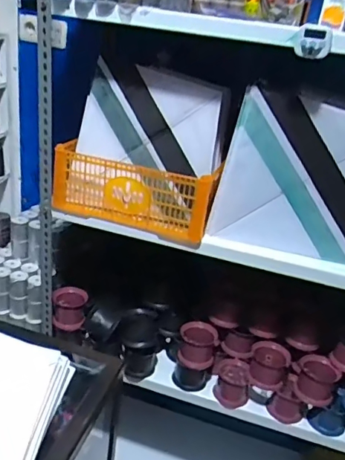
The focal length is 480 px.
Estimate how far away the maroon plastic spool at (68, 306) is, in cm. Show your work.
Edges: (70, 286), (70, 332)
Real span ≈ 14.2 cm
Span in the image = 332 - 286 = 46 px
Distance from the camera = focal length * real span / span in the image = 480 * 14.2 / 46 = 148.2 cm
